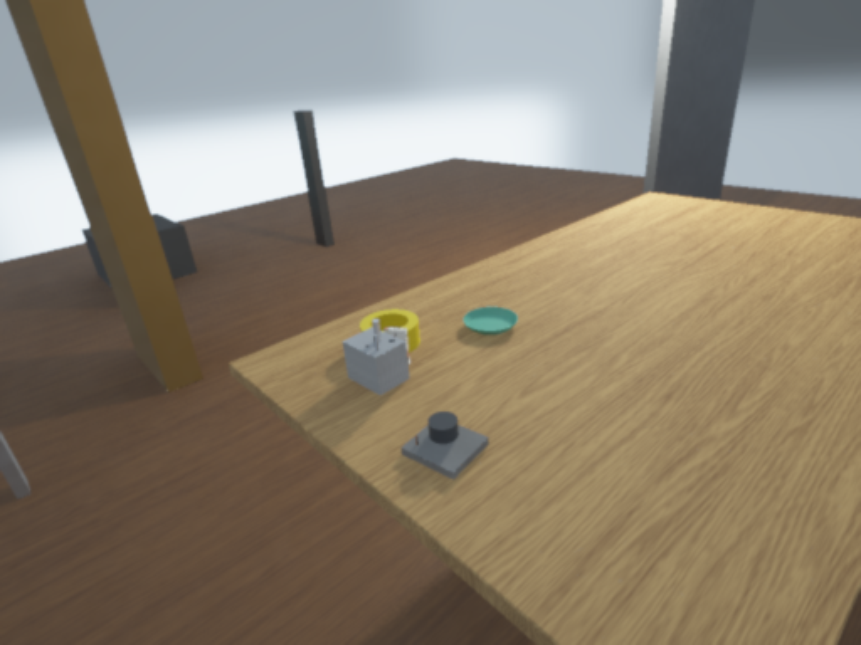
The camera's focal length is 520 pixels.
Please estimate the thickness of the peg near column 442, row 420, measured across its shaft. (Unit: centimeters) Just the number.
4.3
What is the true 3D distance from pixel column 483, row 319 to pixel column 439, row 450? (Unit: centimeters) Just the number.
42.6
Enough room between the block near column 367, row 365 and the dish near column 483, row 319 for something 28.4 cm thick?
no
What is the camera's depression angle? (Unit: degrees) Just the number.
26
